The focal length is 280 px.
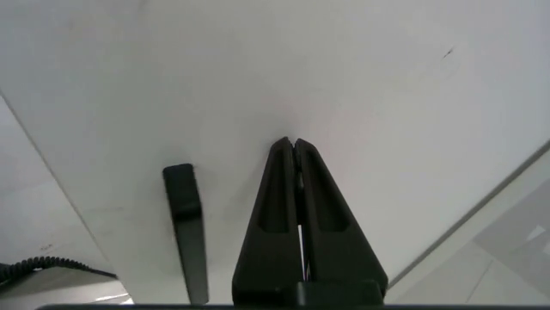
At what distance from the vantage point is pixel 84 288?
0.464 m
